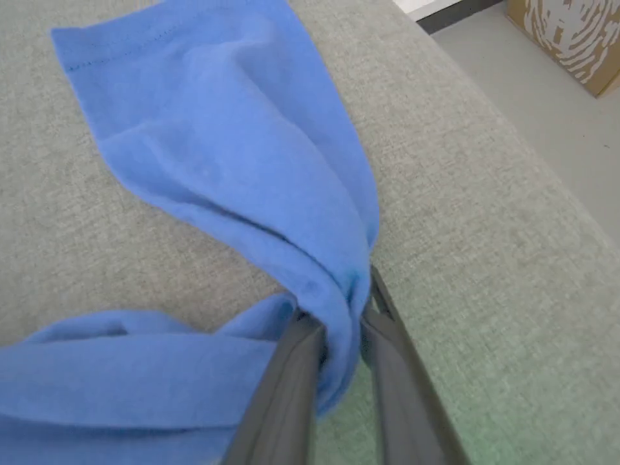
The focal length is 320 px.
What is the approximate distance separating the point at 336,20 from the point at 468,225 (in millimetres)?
139

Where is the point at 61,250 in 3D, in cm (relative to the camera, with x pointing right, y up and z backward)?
(-10.0, -0.7, -13.7)

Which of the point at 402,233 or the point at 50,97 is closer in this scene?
the point at 402,233

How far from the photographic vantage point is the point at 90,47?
0.165 metres

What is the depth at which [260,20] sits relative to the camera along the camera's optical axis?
178mm

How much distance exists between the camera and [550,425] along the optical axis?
0.312 ft

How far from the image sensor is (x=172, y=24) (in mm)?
182

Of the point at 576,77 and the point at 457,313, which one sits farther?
the point at 576,77

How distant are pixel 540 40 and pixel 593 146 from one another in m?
0.231

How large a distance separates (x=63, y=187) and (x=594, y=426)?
0.226 meters

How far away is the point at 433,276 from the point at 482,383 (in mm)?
40

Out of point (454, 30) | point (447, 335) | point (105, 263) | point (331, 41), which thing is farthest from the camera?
point (454, 30)

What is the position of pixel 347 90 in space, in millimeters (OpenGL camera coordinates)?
(19, 70, -156)

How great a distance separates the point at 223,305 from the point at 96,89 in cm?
12.4

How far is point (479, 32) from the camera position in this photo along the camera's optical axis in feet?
1.874

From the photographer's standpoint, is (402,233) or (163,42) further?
(163,42)

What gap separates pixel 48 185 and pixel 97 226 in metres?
0.036

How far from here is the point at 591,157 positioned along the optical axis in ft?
1.438

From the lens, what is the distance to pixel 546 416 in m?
0.096

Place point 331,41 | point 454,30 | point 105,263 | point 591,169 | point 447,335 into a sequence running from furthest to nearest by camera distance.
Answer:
point 454,30, point 591,169, point 331,41, point 105,263, point 447,335

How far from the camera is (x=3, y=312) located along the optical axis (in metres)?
0.133

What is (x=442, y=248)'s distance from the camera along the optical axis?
0.122 metres

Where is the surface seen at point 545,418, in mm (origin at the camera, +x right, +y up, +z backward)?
(78, -63, -96)
